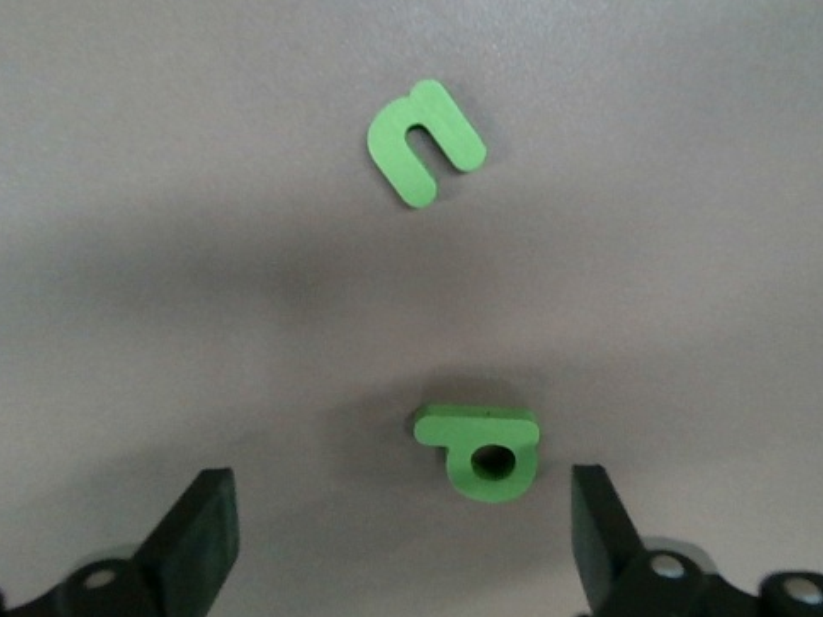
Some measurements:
Operator: Treating the image as a 2D array with row 0 at the bottom, is the green d-shaped letter @ column 490, row 442 in a lower-numbered row than the green n-shaped letter @ column 431, row 107?
Robot: yes
Operator: If the image is covered over from the top downward, is the green n-shaped letter @ column 431, row 107 hidden before the green d-shaped letter @ column 490, row 442?
Robot: yes
